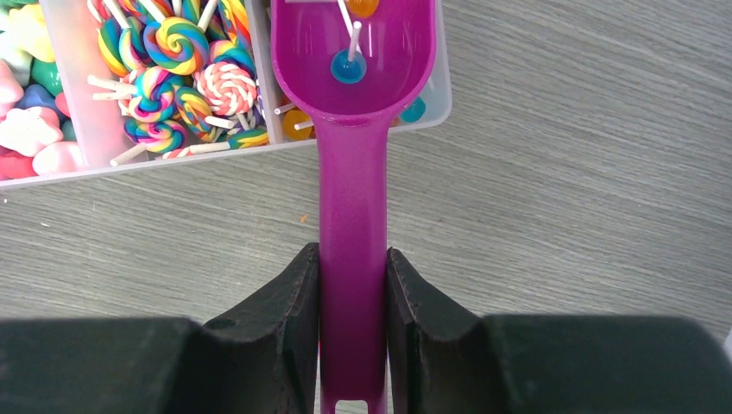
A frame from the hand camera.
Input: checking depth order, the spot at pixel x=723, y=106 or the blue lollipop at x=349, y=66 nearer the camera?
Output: blue lollipop at x=349, y=66
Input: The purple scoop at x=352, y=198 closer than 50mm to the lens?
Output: no
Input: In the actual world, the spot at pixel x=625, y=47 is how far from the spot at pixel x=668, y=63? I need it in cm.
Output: 2.8
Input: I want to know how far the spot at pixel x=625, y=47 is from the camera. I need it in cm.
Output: 20.8
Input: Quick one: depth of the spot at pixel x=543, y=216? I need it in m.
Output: 0.219
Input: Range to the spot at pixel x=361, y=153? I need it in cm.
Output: 11.6
